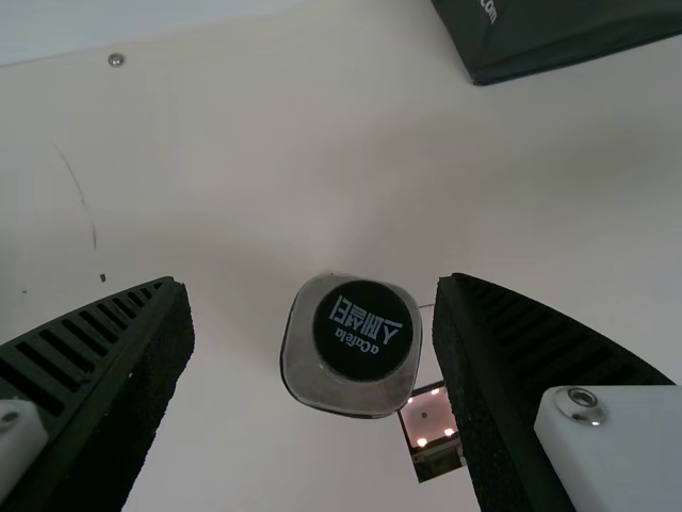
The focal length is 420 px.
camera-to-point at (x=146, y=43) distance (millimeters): 389
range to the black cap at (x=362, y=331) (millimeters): 150
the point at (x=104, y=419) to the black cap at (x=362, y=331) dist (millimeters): 92
